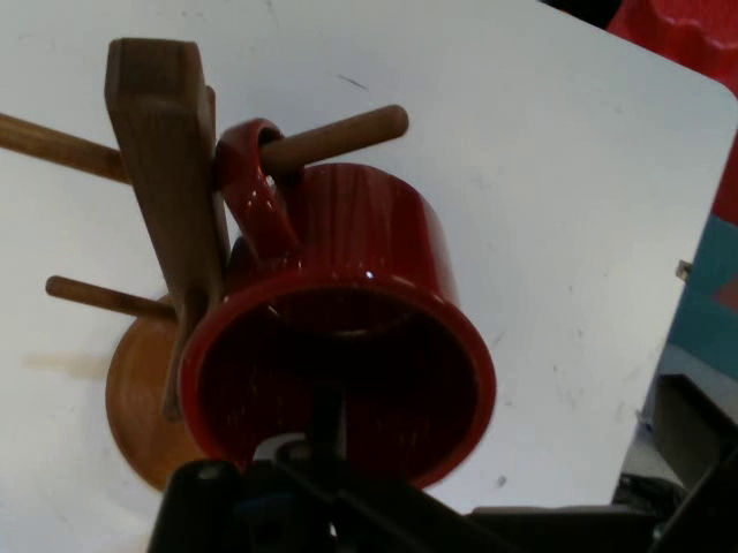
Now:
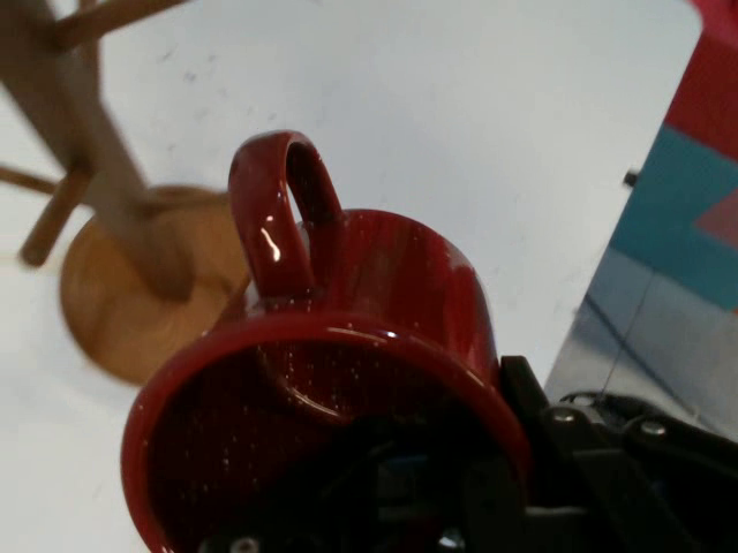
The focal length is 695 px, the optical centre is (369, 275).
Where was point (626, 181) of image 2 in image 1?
[680, 270]
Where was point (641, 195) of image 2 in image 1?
hidden
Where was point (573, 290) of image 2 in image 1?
[635, 390]
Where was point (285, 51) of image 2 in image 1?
hidden
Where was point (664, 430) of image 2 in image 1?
on the gripper
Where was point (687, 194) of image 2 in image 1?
[705, 268]
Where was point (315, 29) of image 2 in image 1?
hidden
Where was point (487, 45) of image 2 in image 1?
[529, 137]
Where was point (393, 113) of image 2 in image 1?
[440, 206]
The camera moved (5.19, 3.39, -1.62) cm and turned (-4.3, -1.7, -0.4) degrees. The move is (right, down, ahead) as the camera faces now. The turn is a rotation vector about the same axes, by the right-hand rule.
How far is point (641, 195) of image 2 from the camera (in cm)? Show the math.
In image 1: hidden, so can't triangulate
Depth by eye ≈ 101.3 cm
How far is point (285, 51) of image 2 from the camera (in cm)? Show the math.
In image 1: hidden, so can't triangulate
Depth by eye ≈ 56.0 cm
